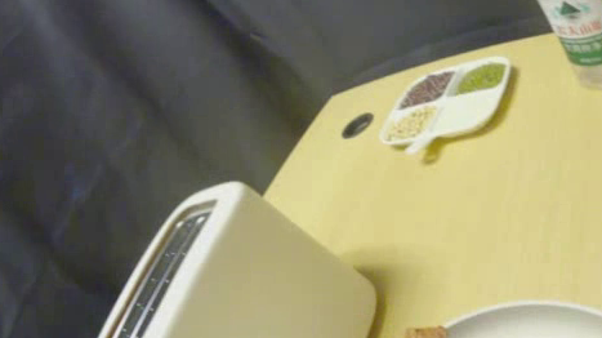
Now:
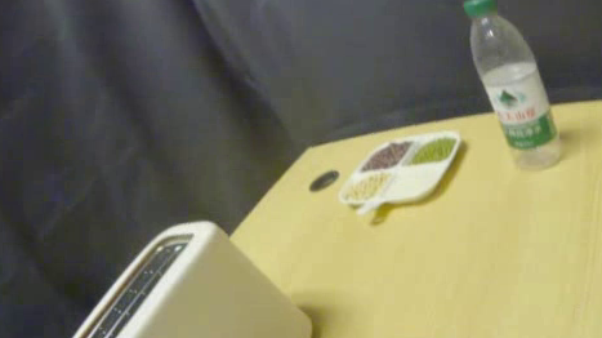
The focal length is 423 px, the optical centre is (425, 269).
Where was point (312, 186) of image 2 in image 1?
[345, 132]
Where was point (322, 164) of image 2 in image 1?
[353, 108]
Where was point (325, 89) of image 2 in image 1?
[341, 34]
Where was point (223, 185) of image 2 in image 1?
[245, 144]
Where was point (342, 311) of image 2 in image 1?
[408, 268]
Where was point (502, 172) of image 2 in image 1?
[566, 94]
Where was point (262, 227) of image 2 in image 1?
[297, 182]
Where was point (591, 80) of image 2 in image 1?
out of view
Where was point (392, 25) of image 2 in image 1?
out of view
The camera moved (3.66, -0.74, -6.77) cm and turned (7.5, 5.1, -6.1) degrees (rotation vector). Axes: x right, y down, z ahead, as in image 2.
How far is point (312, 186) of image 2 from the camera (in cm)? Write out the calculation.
Match in image 1: (345, 132)
Lens distortion: too large to triangulate
Depth by eye ~ 66.3 cm
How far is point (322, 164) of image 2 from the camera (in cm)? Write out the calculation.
Match in image 1: (353, 108)
Lens distortion: too large to triangulate
Depth by eye ~ 72.0 cm
